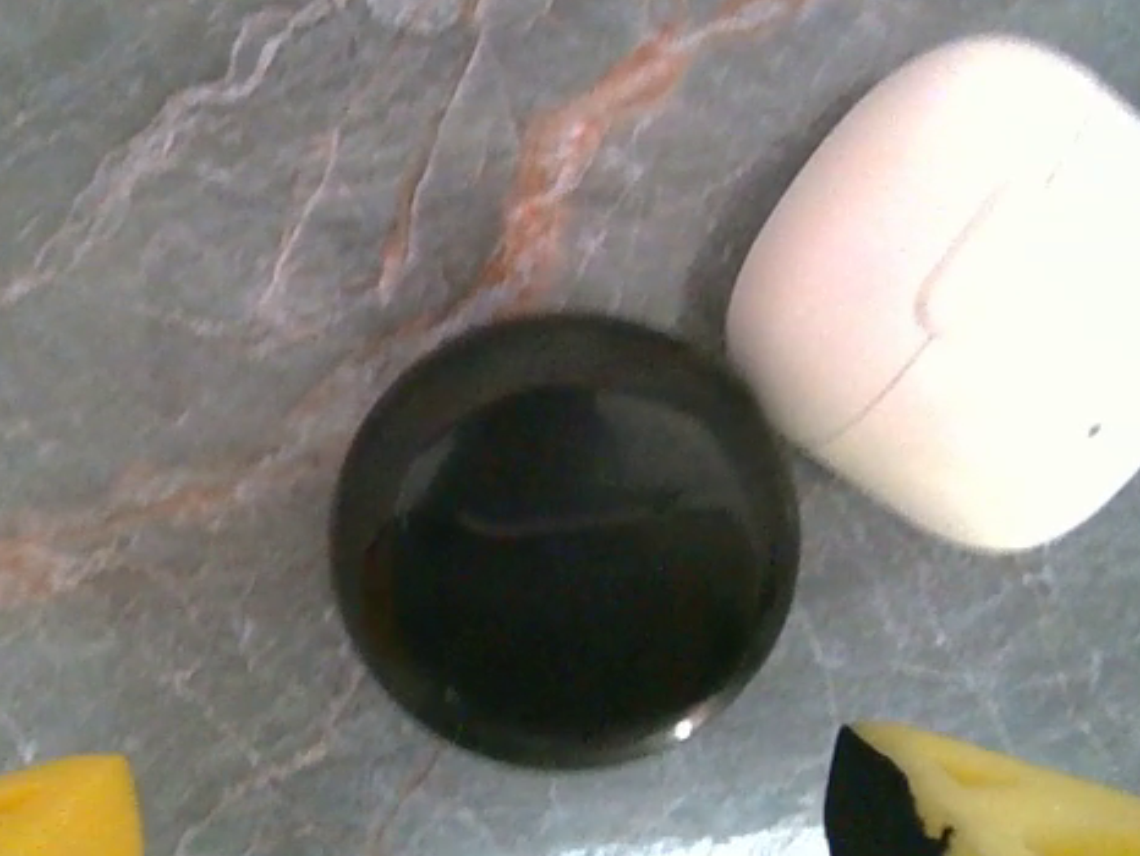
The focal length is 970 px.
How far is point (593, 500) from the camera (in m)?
0.096
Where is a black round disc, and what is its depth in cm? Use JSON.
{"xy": [566, 514], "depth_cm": 9.6}
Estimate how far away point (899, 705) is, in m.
0.118
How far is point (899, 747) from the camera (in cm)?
8.0
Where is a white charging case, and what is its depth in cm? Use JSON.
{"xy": [996, 289], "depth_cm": 9.2}
